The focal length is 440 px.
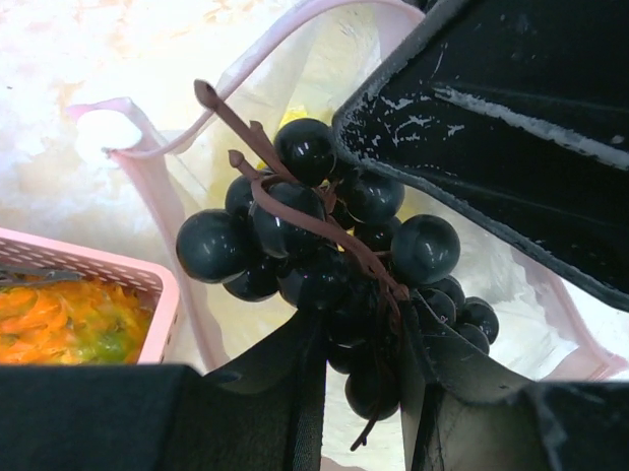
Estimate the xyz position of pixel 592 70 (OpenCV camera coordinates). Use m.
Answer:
(0.041, -0.024, 0.060)

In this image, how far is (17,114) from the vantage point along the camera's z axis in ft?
1.299

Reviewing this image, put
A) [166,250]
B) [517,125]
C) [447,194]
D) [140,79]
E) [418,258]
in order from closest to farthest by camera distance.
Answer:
[517,125] → [447,194] → [418,258] → [166,250] → [140,79]

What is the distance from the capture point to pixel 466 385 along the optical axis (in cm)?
6.8

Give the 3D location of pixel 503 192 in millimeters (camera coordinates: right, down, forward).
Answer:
(37, -8, 82)

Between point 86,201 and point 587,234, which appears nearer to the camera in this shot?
point 587,234

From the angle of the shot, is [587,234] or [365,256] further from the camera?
[365,256]

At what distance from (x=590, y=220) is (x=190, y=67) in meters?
0.413

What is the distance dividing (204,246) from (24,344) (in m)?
0.192

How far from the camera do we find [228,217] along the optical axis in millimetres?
110

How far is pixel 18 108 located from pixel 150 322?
0.243 m

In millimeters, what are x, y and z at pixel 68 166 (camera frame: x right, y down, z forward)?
(-200, -56, 383)

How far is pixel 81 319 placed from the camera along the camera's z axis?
0.255 meters

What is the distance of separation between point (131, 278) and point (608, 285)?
0.934ft

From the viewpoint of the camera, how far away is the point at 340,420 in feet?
1.051

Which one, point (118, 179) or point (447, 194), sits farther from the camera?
point (118, 179)

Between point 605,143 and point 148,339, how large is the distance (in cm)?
25.5

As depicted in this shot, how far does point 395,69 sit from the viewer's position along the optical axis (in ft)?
0.280

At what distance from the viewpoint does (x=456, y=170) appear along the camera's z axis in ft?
0.289

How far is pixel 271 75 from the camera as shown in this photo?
1.353 ft

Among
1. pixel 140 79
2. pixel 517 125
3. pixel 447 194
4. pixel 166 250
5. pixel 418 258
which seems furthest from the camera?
pixel 140 79

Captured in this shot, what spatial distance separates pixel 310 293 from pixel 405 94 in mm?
54

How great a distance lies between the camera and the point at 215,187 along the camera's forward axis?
37.8 centimetres
